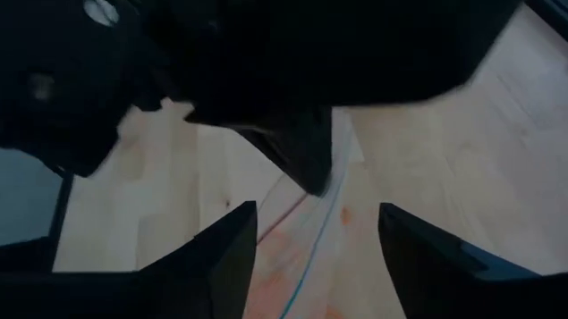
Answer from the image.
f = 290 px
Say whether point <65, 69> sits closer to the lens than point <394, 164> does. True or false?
True
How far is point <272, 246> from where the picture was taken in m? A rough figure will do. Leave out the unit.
0.32
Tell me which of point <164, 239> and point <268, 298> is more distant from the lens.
point <164, 239>
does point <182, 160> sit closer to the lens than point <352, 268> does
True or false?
False
